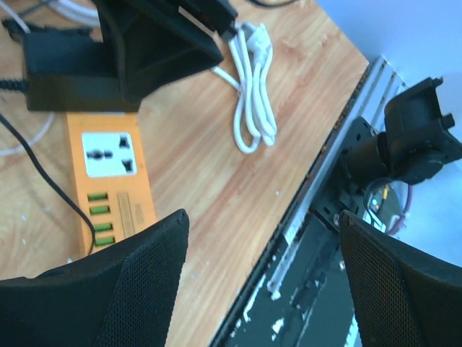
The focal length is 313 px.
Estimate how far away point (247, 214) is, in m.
0.31
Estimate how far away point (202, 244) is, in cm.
27.5
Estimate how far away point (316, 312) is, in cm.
31.3
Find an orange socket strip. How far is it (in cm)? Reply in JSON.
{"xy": [106, 180], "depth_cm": 22.0}
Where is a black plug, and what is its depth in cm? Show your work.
Location: (69, 80)
Endpoints: (80, 111), (81, 35)
Span in pixels = √((81 - 80)² + (111 - 35)²) = 76 px
True span ≈ 5.1 cm
Depth = focal length · true span / span in pixels = 313 · 5.1 / 76 = 21.0 cm
